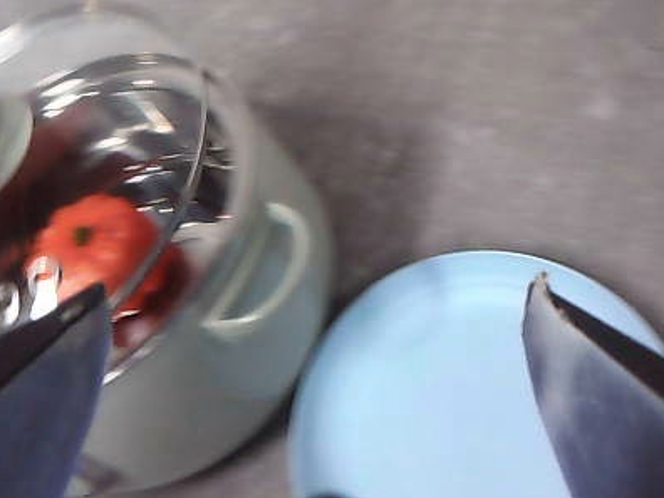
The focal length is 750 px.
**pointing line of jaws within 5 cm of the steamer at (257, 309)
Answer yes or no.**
no

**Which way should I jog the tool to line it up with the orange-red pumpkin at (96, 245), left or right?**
left

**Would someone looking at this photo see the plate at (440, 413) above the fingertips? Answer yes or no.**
no

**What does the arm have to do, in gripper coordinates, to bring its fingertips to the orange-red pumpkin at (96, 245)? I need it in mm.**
left 128 mm, down 134 mm, forward 275 mm

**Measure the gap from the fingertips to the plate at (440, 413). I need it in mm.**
308 mm

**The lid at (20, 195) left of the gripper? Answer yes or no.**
yes

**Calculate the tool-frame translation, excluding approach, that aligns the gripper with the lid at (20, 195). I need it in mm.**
left 192 mm, down 129 mm

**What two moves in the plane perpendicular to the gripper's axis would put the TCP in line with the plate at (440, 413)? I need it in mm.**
right 67 mm, down 207 mm

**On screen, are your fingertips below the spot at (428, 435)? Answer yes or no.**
no

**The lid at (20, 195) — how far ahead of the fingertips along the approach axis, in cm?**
33.5 cm

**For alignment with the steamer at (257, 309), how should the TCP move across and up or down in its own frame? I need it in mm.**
left 28 mm, down 120 mm

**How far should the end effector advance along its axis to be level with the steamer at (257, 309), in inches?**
7.3 in

